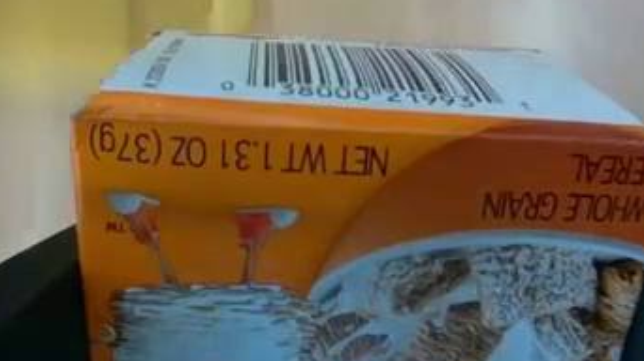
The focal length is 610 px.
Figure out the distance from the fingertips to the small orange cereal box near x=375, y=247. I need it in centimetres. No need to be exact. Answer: 4 centimetres
